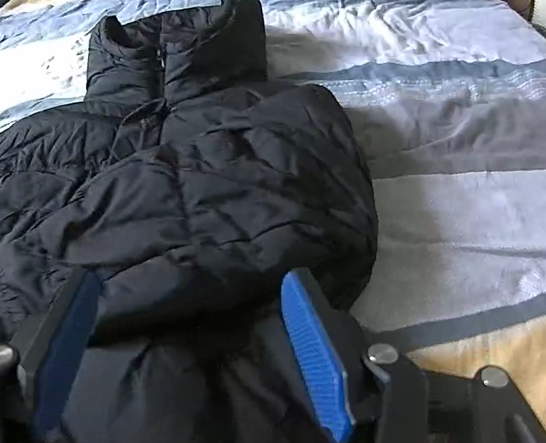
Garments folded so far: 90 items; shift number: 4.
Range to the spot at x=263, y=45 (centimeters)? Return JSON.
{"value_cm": 57.8}

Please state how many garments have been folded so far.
So far, 90 items have been folded.

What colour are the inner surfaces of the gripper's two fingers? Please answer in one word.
Blue

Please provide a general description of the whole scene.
A black, padded jacket with a raised collar is spread out on a striped fabric surface in pale and grey tones. Two gripper fingers extend into view from the lower part of the photo, over the garment.

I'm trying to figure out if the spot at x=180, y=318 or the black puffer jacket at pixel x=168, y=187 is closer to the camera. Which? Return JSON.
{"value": "spot at x=180, y=318"}

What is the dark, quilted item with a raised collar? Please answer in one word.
Jacket

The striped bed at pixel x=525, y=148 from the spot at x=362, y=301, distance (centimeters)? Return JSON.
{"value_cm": 32.0}

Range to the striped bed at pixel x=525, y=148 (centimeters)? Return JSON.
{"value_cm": 45.6}

